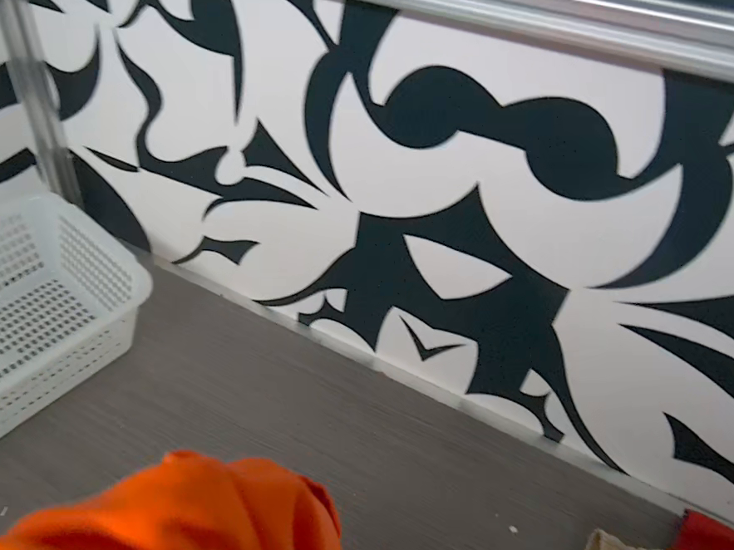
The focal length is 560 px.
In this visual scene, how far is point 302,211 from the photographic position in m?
0.681

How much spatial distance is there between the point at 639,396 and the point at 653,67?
1.017 ft

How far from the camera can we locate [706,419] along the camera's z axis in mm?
599

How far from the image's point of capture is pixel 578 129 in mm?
509

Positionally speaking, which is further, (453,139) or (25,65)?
(25,65)

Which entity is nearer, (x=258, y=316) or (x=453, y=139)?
(x=453, y=139)

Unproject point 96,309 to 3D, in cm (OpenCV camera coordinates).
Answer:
(-36.5, 4.3, 70.1)

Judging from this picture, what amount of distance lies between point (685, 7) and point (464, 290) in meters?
0.299

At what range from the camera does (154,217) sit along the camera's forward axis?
795 millimetres

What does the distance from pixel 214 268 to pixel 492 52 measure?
1.521 feet

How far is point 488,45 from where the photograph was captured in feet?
1.652

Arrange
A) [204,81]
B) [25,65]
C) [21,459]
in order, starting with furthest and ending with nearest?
[25,65]
[204,81]
[21,459]

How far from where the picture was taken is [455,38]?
1.681 ft

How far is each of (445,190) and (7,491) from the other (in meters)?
0.540

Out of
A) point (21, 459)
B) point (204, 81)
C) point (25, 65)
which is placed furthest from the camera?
point (25, 65)

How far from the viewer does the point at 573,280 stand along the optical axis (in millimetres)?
584

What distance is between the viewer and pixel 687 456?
63.0cm

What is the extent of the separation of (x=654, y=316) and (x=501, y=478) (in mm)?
216

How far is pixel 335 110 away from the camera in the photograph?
595 mm

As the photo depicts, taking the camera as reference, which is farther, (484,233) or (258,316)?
(258,316)

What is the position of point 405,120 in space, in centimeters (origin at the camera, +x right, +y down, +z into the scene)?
(3.0, -13.5, 57.0)

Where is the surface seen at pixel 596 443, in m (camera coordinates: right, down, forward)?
(0.255, 0.185, 0.673)

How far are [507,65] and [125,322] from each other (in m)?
0.467
